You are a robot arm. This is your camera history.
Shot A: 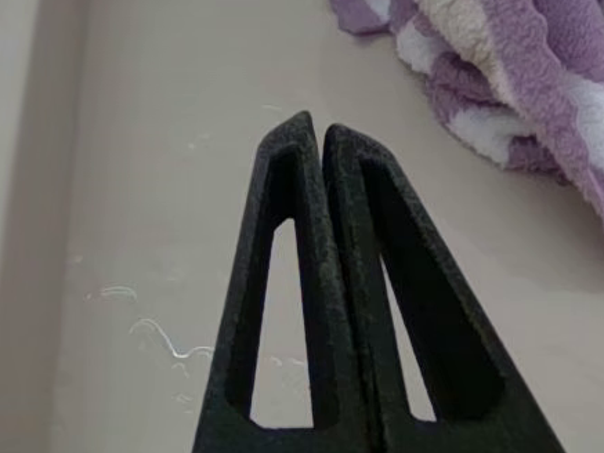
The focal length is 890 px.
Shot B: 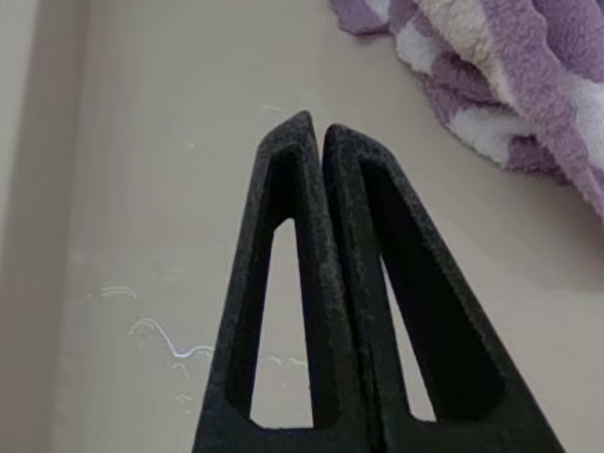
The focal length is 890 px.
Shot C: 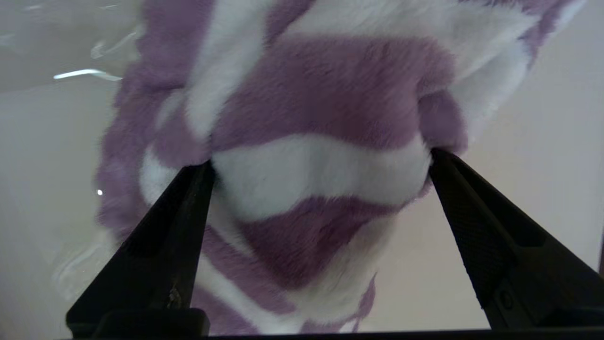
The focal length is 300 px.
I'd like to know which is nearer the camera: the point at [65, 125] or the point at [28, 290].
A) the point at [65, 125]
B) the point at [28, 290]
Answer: A)
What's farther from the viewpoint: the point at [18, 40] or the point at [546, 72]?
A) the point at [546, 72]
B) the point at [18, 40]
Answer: A)
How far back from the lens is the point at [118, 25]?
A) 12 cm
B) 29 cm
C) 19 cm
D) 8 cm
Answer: A)
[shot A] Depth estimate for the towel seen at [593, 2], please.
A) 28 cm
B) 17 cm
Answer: A)
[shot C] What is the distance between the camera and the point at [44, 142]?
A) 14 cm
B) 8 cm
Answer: A)
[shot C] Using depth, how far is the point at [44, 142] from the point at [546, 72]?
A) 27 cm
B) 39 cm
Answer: A)
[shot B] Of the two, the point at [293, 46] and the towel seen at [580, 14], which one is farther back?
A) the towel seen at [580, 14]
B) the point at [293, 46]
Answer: B)
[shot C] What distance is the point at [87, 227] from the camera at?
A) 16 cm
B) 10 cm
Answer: A)
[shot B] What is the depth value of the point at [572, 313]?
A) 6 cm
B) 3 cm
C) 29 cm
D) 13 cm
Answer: C)
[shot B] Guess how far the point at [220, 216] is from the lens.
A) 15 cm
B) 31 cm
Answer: B)
